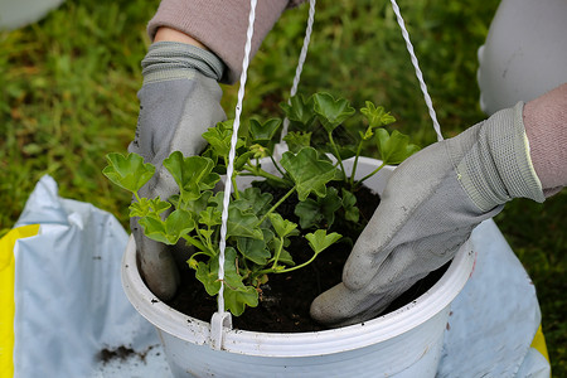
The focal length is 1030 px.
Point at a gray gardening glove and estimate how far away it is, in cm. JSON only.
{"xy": [169, 132], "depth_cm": 82.6}
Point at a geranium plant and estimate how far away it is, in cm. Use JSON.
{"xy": [257, 204], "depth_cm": 81.0}
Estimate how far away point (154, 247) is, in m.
0.82
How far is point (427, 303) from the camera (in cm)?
77.7
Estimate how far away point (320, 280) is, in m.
0.85
